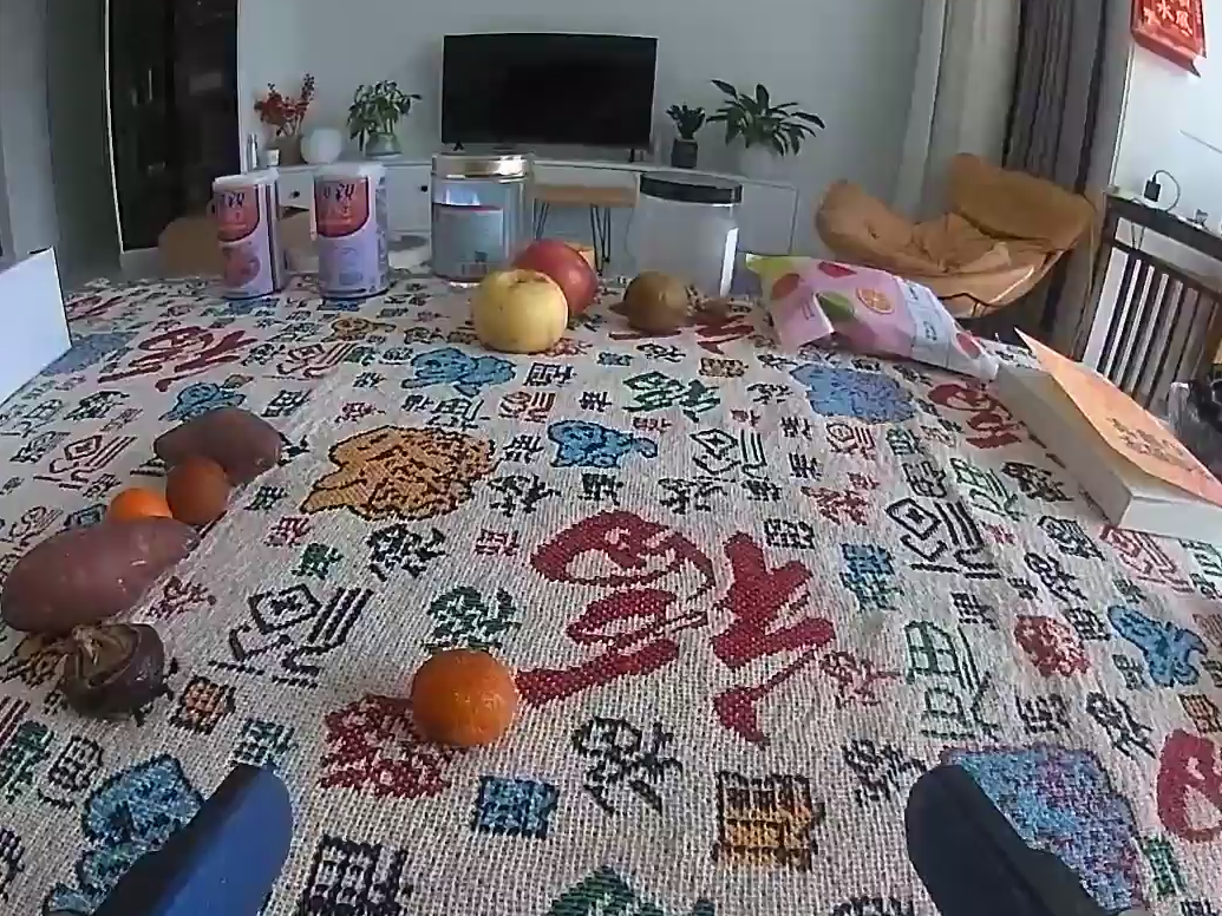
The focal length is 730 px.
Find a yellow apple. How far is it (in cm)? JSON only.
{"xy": [521, 312], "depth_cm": 46.6}
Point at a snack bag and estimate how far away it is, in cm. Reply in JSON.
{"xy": [875, 312], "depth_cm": 51.3}
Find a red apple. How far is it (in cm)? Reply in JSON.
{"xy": [554, 259], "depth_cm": 51.3}
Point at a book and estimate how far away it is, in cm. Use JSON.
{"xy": [1124, 456], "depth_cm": 35.6}
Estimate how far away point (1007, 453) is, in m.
0.416
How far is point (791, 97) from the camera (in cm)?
242.6
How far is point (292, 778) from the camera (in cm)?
20.3
